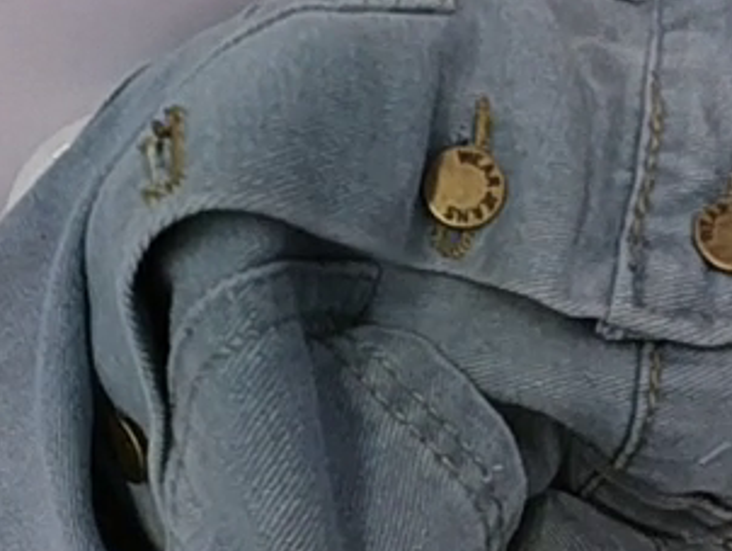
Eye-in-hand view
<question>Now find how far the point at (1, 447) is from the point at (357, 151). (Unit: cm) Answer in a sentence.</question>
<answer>The actual distance between the point at (357, 151) and the point at (1, 447) is close to 14.3 cm.</answer>
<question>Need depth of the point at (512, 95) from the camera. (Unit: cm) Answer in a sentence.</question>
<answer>Seen from the camera, the point at (512, 95) lies at a depth of 16.2 cm.</answer>
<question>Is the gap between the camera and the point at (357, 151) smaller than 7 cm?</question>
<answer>no</answer>
